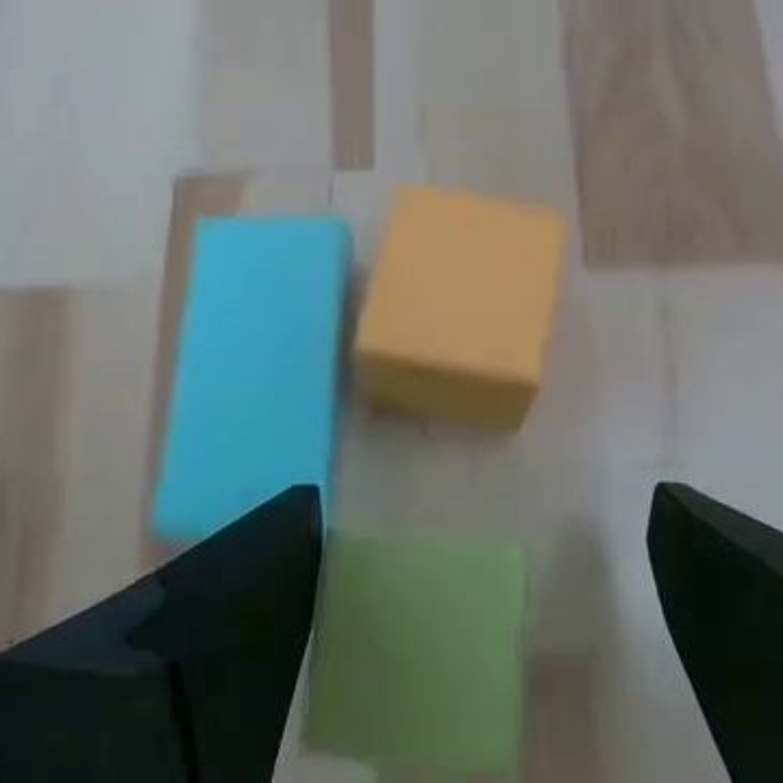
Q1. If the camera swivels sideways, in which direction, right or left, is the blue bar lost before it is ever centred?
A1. right

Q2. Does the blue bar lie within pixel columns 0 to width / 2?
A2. yes

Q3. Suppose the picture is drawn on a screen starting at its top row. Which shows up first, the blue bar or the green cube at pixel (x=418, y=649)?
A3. the blue bar

